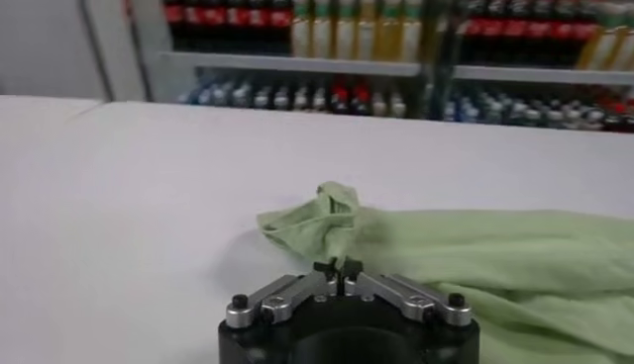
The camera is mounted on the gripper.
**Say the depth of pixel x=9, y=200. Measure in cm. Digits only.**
28.3

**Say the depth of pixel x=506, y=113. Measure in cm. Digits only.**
117.8

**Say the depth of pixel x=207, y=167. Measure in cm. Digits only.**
34.2

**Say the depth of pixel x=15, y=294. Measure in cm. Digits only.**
20.5

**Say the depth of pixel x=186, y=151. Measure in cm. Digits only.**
36.9

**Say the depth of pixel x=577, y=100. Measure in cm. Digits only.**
126.3

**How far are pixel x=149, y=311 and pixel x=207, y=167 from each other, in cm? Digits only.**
17.3

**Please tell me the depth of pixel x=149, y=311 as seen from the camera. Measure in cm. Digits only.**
19.9

